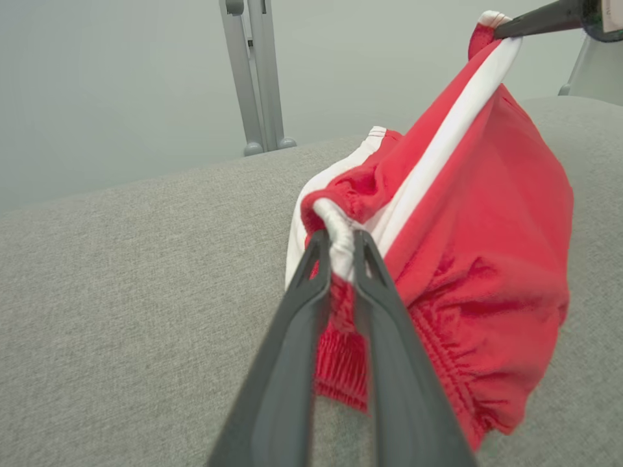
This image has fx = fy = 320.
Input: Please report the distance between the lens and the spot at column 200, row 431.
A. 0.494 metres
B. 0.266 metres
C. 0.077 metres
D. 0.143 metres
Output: D
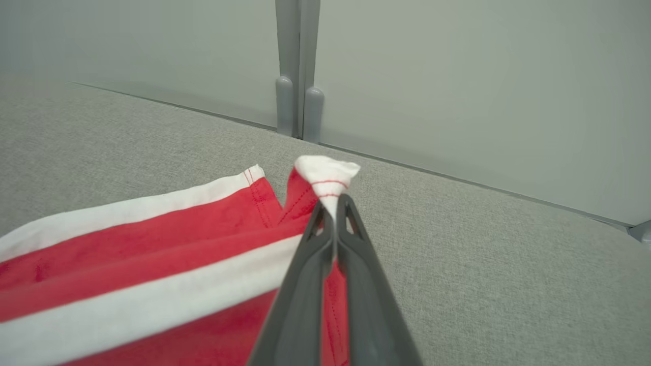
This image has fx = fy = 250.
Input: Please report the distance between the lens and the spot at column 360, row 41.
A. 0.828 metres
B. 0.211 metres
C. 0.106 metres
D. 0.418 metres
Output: D
